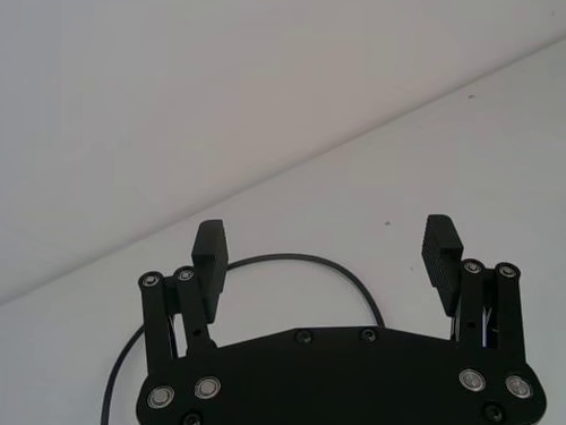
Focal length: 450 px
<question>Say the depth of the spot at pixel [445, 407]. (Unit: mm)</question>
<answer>97</answer>
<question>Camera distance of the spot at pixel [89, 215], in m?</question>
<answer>0.431</answer>
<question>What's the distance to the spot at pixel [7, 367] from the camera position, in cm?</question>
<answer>38.4</answer>
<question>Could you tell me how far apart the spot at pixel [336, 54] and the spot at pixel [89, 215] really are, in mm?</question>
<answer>311</answer>
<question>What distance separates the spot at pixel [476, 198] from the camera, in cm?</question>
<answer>42.3</answer>
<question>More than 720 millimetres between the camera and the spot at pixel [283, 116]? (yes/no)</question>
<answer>no</answer>
